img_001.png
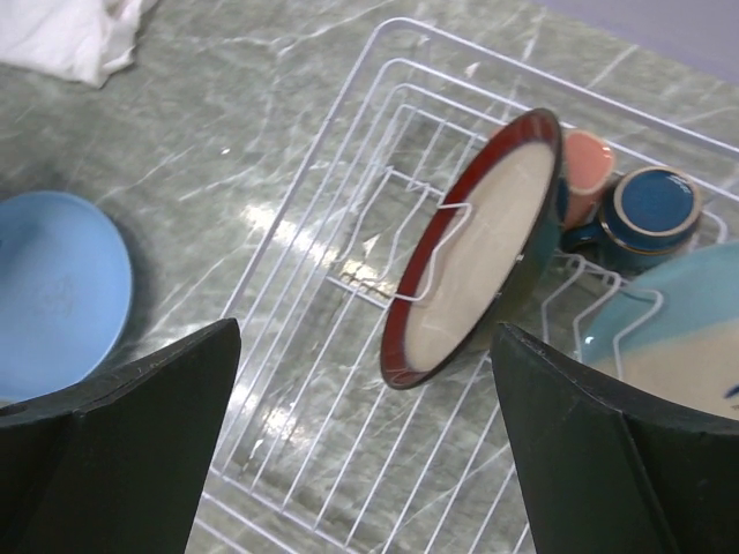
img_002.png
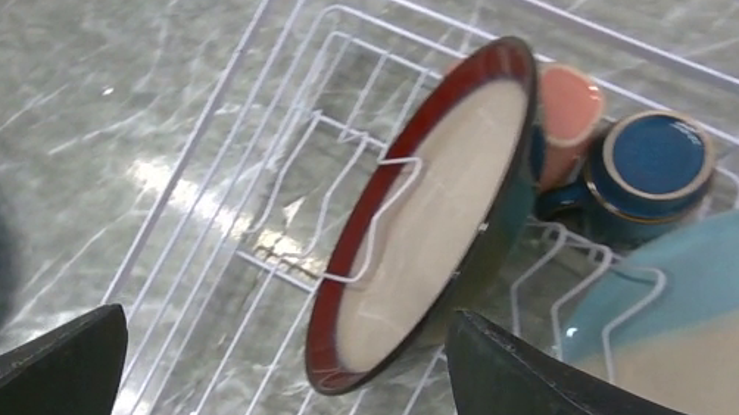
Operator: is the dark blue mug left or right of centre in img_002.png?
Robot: right
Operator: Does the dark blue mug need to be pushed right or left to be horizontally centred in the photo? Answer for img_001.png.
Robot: left
